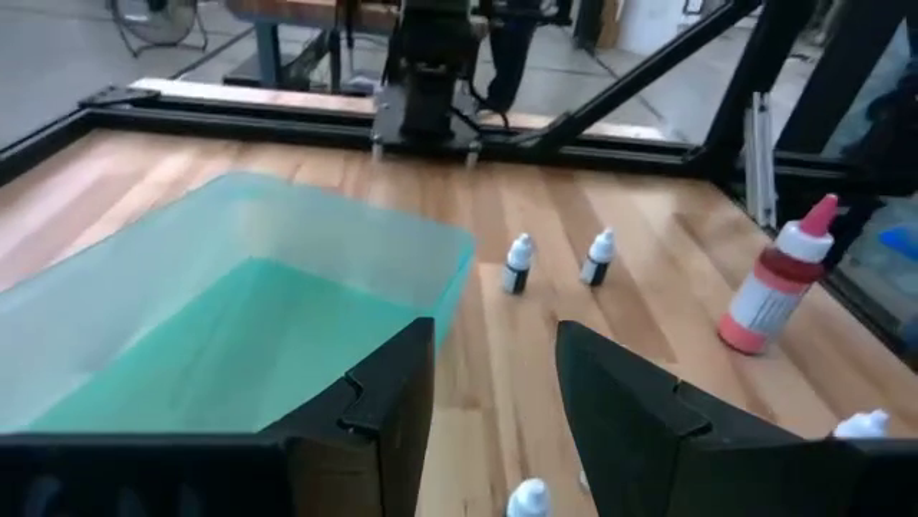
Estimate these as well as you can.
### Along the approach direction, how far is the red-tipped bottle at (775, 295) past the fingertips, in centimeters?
I'd say 18.7 centimeters.

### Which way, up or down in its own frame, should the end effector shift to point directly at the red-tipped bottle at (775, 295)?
It's down.

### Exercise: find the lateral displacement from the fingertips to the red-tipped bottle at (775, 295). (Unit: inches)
It's 7.8 inches to the right.

